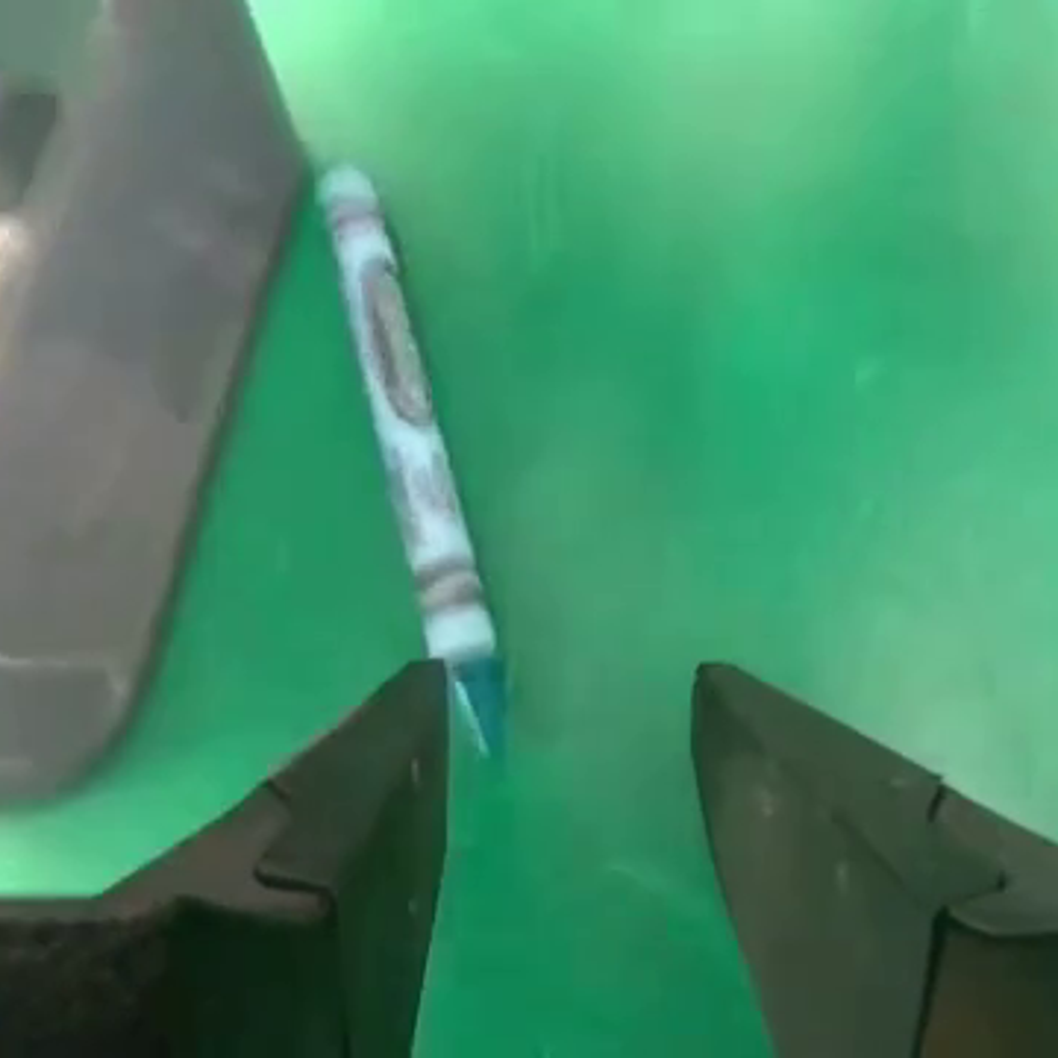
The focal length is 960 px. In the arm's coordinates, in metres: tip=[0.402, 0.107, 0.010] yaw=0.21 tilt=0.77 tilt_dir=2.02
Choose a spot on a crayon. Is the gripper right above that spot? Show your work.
Crayon: at (415, 468)
Where the gripper would land: (589, 725)
Gap right in the image ≈ -0.020 m
Gap up in the image ≈ 0.032 m
Image right, in the arm's axes = (cos(yaw), sin(yaw)) = (cos(0.21), sin(0.21)) = (0.978, 0.208)
Image up, in the arm's axes = (-sin(yaw), cos(yaw)) = (-0.208, 0.978)
Move = gap right · image right + gap up · image up = -0.020 · (0.978, 0.208) + 0.032 · (-0.208, 0.978) = (-0.026, 0.027) m
Target = tip + move = (0.402, 0.107) + (-0.026, 0.027) = (0.376, 0.134) m
Distance to move = √((-0.026)² + 0.027²) = 0.037 m
Lined up (within 0.02 m)? 0.037 ≥ 0.02, so no
